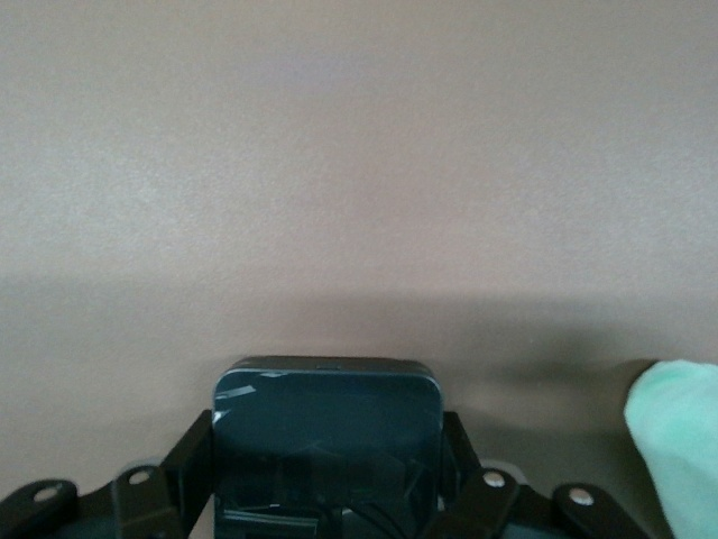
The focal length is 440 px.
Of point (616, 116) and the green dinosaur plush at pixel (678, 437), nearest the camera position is the green dinosaur plush at pixel (678, 437).
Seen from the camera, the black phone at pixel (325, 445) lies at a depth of 5.5 inches.
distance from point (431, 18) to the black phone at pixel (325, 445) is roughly 6.0 inches
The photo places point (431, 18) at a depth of 6.2 inches.
